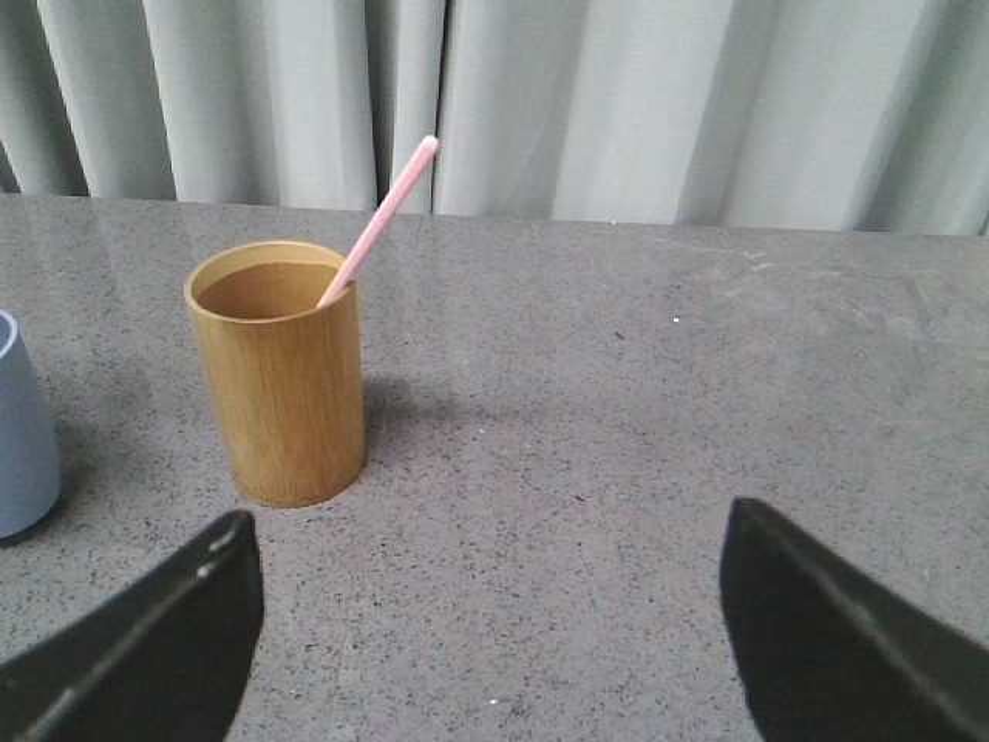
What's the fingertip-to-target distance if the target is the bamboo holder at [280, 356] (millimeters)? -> approx. 268mm
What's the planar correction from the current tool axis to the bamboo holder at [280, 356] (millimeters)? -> left by 104mm, down by 58mm
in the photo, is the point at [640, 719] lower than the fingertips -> yes
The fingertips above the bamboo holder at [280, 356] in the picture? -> no
